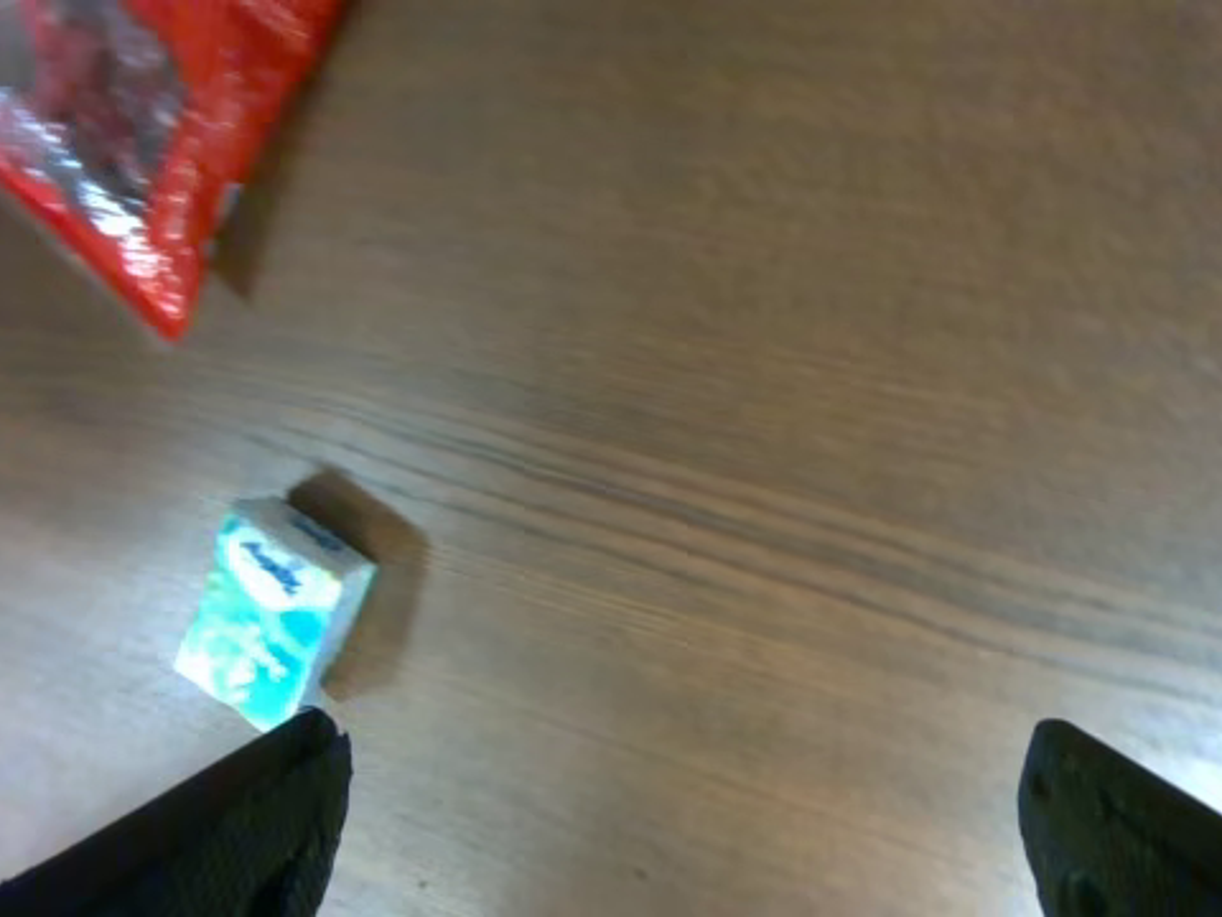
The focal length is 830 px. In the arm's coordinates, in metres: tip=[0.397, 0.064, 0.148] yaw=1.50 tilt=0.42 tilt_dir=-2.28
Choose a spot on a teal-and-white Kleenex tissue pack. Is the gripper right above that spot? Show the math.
Teal-and-white Kleenex tissue pack: at (288, 582)
Where the gripper would land: (861, 486)
Offset right in the picture ~ -0.193 m
Offset up in the picture ~ -0.046 m
Picture right, in the arm's axes = (cos(yaw), sin(yaw)) = (cos(1.50), sin(1.50)) = (0.071, 0.997)
Picture up, in the arm's axes = (-sin(yaw), cos(yaw)) = (-0.997, 0.071)
Move = offset right * picture right + offset up * picture up = -0.193 * (0.071, 0.997) + (-0.046) * (-0.997, 0.071) = (0.032, -0.196) m
Target = tip + move = (0.397, 0.064) + (0.032, -0.196) = (0.429, -0.132) m
Length of the move = sqrt(0.032**2 + (-0.196)**2) = 0.199 m
Lined up (within 0.02 m)? 0.199 >= 0.02, so no
